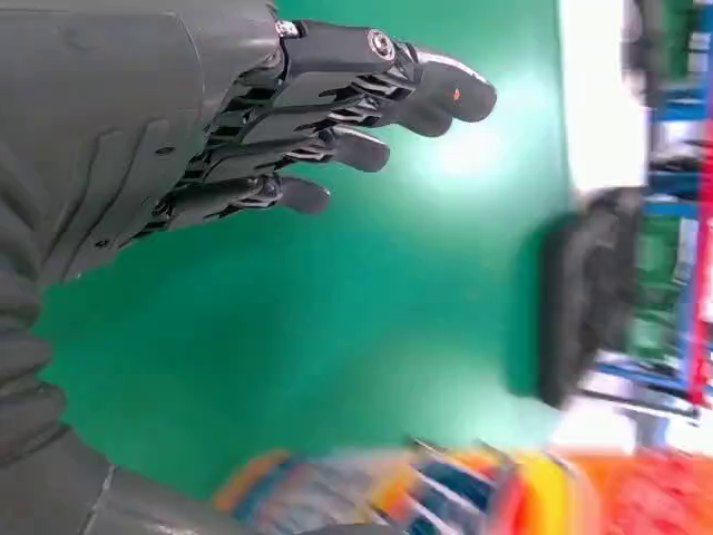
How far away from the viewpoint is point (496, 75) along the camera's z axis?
356 millimetres

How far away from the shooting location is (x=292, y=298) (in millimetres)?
242

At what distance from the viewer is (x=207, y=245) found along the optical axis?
0.654ft

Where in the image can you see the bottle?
(514, 489)

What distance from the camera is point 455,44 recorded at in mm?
306

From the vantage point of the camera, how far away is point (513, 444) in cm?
52.7

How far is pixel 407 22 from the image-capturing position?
0.868 feet
